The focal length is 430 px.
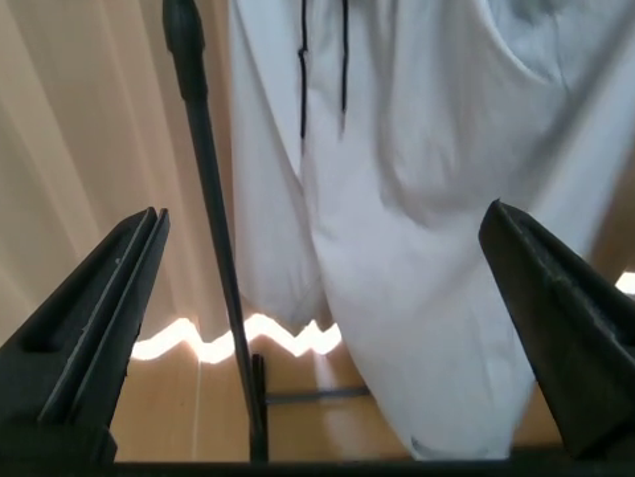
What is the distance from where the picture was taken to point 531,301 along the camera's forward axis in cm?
15.5

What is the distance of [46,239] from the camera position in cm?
74.2

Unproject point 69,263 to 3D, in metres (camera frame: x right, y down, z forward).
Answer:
(-0.472, 0.046, 0.785)

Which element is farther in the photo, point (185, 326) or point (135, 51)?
point (185, 326)

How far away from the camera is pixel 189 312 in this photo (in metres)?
0.909

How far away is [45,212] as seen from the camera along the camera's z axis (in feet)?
2.305

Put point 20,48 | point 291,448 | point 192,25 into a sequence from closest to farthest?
point 192,25 → point 20,48 → point 291,448

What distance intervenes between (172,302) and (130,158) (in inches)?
13.62

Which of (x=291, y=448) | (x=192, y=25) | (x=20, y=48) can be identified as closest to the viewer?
(x=192, y=25)

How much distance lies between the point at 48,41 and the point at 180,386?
70.4 centimetres

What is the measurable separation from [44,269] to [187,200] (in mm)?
337

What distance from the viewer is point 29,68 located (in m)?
0.552

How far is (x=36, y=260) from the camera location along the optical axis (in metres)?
0.775

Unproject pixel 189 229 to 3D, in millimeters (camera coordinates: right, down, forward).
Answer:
(-231, -16, 763)

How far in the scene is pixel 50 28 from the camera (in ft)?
1.719

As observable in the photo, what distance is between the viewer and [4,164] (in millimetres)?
637

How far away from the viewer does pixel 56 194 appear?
682 millimetres

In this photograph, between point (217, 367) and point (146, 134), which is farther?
point (217, 367)

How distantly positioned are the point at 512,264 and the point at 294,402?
2.677 ft

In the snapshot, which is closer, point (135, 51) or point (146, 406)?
point (135, 51)

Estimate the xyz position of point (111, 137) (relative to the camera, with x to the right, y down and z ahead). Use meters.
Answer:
(-0.312, -0.154, 0.629)

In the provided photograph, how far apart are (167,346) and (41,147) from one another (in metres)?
0.533

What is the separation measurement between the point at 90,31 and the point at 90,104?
0.103 m
